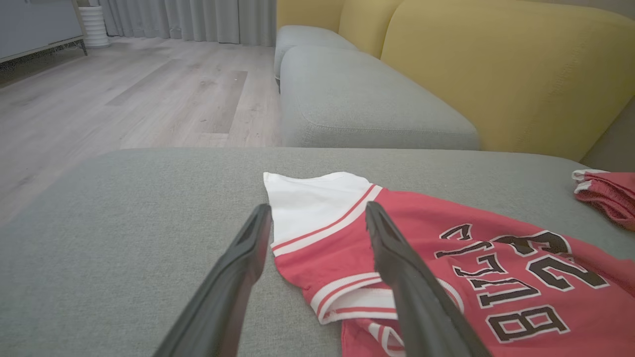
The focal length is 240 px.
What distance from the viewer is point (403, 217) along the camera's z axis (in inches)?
10.79

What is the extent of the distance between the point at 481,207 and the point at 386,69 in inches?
38.53

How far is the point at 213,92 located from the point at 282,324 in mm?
1790

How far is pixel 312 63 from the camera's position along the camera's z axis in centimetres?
103.9

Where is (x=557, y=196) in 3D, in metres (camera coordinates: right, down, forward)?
(0.396, 0.013, 0.382)

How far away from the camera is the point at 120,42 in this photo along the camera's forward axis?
2670mm

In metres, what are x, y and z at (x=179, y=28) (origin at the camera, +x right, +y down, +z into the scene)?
(-1.795, -2.098, 3.073)

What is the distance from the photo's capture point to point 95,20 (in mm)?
2271

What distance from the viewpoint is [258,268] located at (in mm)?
83

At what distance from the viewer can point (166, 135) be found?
3.764 ft

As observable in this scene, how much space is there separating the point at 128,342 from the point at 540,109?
90.7 cm

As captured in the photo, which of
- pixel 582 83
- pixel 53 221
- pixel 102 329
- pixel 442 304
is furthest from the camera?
pixel 582 83

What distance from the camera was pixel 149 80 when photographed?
172.9cm

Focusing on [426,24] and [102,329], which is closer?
[102,329]

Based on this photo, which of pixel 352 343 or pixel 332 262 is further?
pixel 332 262

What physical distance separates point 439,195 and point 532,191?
182mm

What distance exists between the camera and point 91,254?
227 mm

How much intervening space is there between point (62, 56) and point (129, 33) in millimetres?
1289

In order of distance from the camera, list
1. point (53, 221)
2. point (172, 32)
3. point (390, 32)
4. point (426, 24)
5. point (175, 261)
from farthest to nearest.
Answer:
point (172, 32)
point (390, 32)
point (426, 24)
point (53, 221)
point (175, 261)

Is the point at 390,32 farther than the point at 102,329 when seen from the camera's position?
Yes

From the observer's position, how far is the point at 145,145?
1064mm

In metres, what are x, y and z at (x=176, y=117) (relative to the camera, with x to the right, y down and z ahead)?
(-0.768, -0.392, 1.310)

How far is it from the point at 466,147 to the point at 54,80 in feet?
8.295
